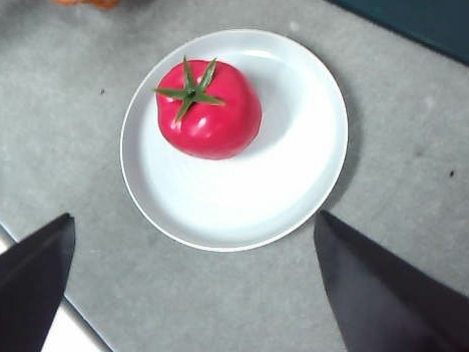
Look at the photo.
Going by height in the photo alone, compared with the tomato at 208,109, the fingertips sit lower.
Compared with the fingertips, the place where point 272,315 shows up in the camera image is lower.
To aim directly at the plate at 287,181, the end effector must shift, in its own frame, down.
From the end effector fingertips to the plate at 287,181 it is 23cm.
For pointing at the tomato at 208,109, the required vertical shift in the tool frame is down.
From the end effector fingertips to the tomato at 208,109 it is 20cm.
